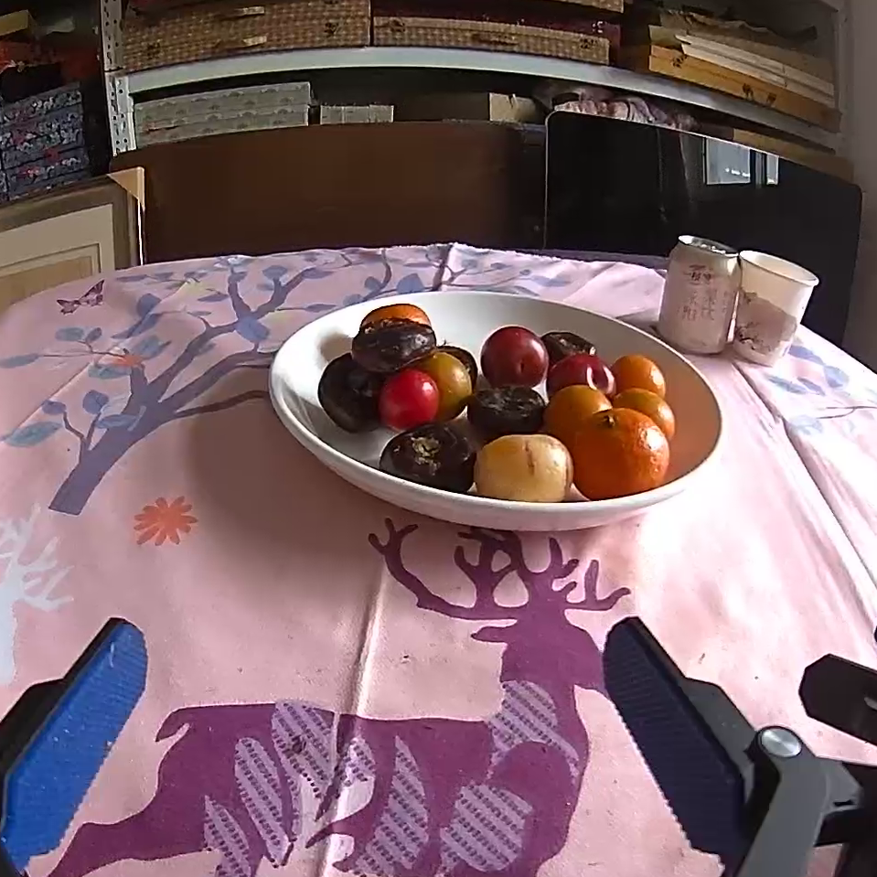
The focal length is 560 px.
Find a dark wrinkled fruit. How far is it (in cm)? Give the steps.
Position in the image: (383, 347)
Edges: (354, 358), (431, 330)
Size in pixels = sqrt((431 - 354)^2 + (358 - 330)^2) = 82 px
Actual size: about 4.0 cm
Depth = focal length * actual size / size in pixels = 560 * 4.0 / 82 = 27.3 cm
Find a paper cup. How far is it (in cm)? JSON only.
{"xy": [775, 285], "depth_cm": 34.4}
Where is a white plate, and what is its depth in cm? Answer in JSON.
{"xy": [465, 318], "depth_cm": 39.9}
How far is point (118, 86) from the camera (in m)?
0.925
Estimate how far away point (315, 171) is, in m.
1.059
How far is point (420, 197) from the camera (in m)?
1.090
